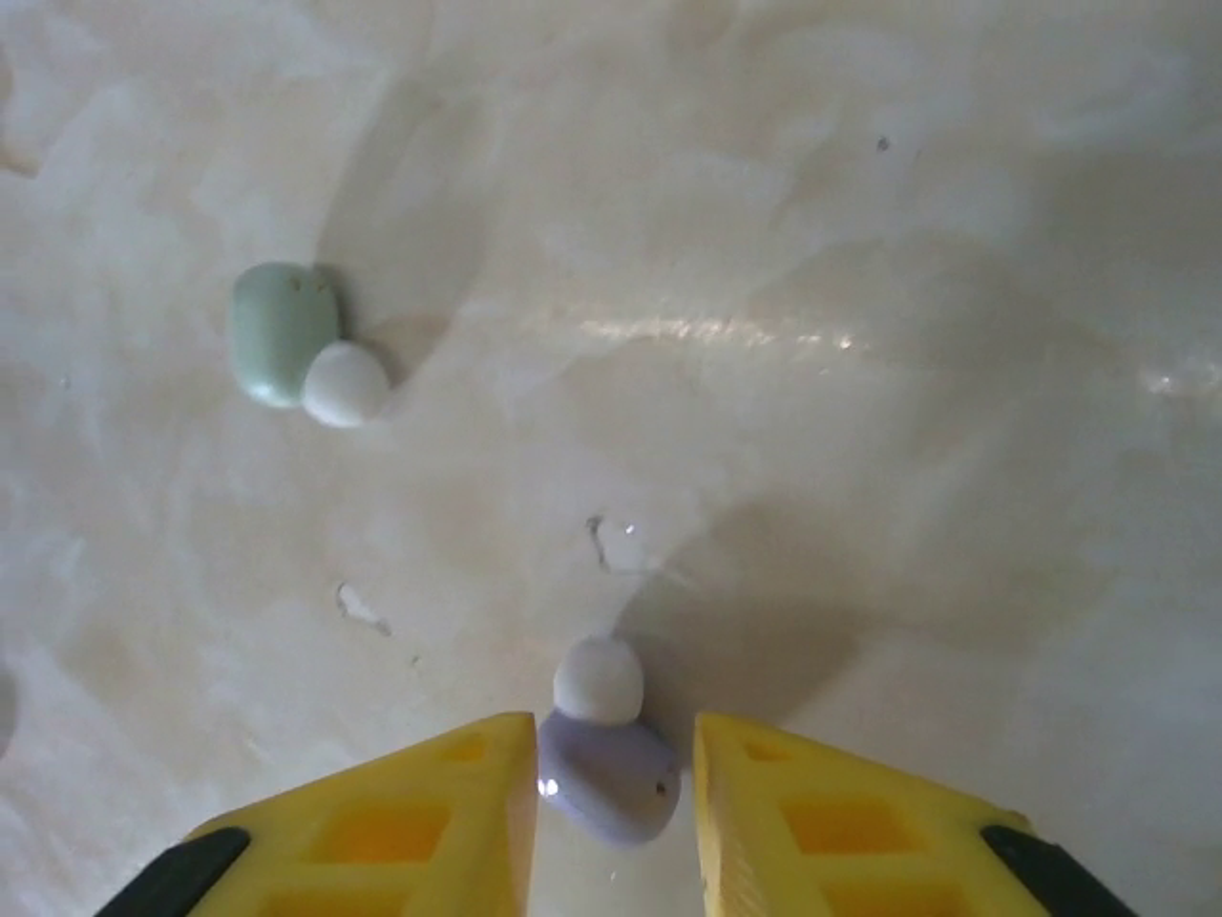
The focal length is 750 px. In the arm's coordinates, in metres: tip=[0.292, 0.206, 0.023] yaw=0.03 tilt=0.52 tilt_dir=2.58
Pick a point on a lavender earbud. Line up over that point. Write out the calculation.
Lavender earbud: at (608, 774)
Going straight down, the gripper lands at: (635, 728)
Gap right in the image ≈ -0.002 m
Gap up in the image ≈ -0.005 m
Image right, in the arm's axes = (cos(yaw), sin(yaw)) = (cos(0.03), sin(0.03)) = (1.000, 0.030)
Image up, in the arm's axes = (-sin(yaw), cos(yaw)) = (-0.030, 1.000)
Move = gap right × image right + gap up × image up = -0.002 × (1.000, 0.030) + (-0.005) × (-0.030, 1.000) = (-0.002, -0.005) m
Goal = tip + move = (0.292, 0.206) + (-0.002, -0.005) = (0.290, 0.201) m
Length of the move = √((-0.002)² + (-0.005)²) = 0.005 m
Lined up before the move (within 0.02 m)? 0.005 < 0.02, so yes
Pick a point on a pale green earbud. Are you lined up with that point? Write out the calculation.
Pale green earbud: at (287, 335)
Going straight down, the gripper lands at: (635, 728)
Gap right in the image ≈ -0.052 m
Gap up in the image ≈ 0.052 m
Image right, in the arm's axes = (cos(yaw), sin(yaw)) = (cos(0.03), sin(0.03)) = (1.000, 0.030)
Image up, in the arm's axes = (-sin(yaw), cos(yaw)) = (-0.030, 1.000)
Move = gap right × image right + gap up × image up = -0.052 × (1.000, 0.030) + 0.052 × (-0.030, 1.000) = (-0.054, 0.050) m
Goal = tip + move = (0.292, 0.206) + (-0.054, 0.050) = (0.238, 0.256) m
Length of the move = √((-0.054)² + 0.050²) = 0.074 m
Lined up (within 0.02 m)? 0.074 ≥ 0.02, so no
